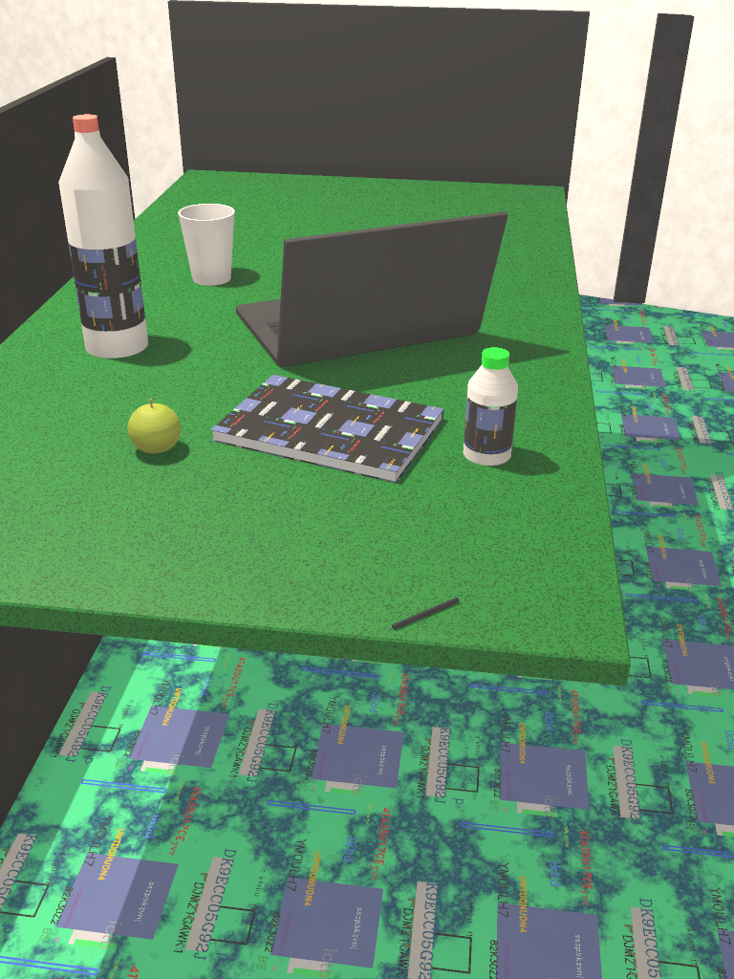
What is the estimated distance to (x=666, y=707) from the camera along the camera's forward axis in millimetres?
2110

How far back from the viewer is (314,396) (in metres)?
1.23

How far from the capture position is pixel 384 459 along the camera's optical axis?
1.10m

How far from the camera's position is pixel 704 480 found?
289.0 centimetres

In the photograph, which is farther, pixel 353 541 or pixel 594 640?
pixel 353 541

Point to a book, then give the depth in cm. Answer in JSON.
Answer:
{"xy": [331, 427], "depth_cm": 116.5}

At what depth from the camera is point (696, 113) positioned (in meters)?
3.61

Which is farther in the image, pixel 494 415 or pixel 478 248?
pixel 478 248

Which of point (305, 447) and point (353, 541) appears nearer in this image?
point (353, 541)

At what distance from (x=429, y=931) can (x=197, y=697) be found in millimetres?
727

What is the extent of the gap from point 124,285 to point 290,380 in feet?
0.87

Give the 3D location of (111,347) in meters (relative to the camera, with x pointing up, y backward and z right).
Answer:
(0.196, -1.348, -0.354)

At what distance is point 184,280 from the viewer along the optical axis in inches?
63.32

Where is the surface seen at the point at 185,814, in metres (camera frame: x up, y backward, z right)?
(-0.620, -1.864, -0.346)

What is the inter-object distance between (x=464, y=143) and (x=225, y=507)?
1.32m

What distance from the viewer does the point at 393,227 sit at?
124.0cm

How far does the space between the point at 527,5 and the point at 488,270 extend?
2769mm

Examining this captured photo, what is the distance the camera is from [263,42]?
79.48 inches
